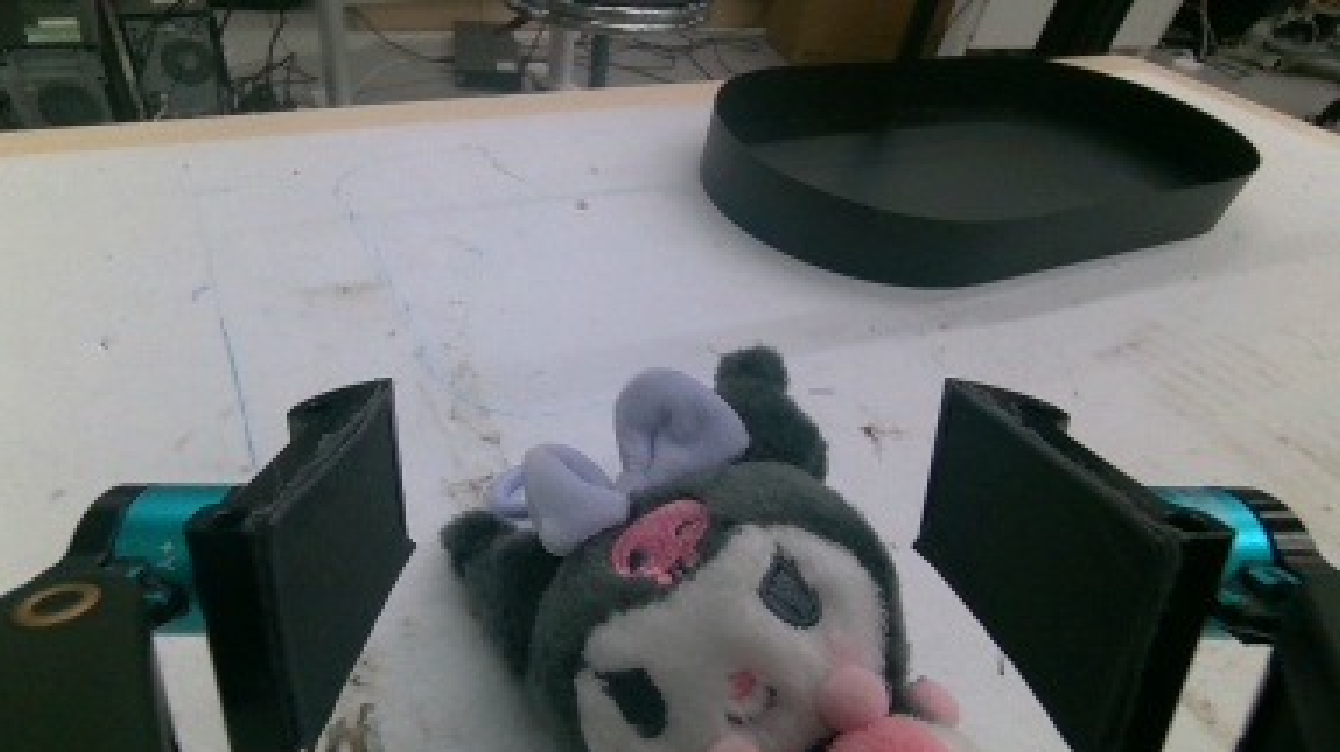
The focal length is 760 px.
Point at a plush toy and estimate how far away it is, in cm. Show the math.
Pixel: (687, 610)
Edges: (565, 748), (893, 568)
Apparent size = sqrt((893 - 565)^2 + (748 - 568)^2) = 374 px
True size: about 6.4 cm
Distance from the camera = focal length * true size / apparent size = 760 * 6.4 / 374 = 13.0 cm
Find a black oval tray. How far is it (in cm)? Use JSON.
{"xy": [946, 169], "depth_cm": 38.6}
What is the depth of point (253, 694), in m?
0.07
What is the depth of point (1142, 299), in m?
0.31
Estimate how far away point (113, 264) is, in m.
0.26
